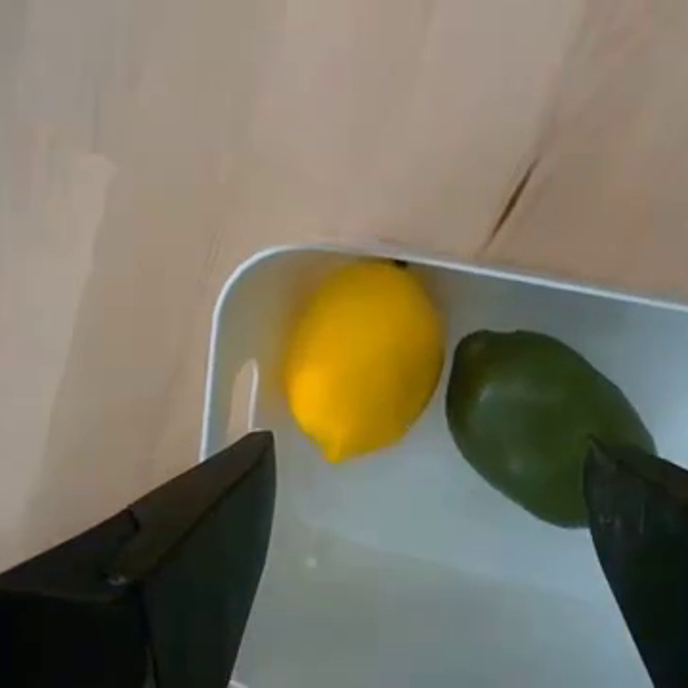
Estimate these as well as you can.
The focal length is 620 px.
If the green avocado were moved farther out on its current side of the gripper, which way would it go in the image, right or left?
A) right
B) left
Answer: A
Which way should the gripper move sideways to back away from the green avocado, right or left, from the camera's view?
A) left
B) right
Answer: A
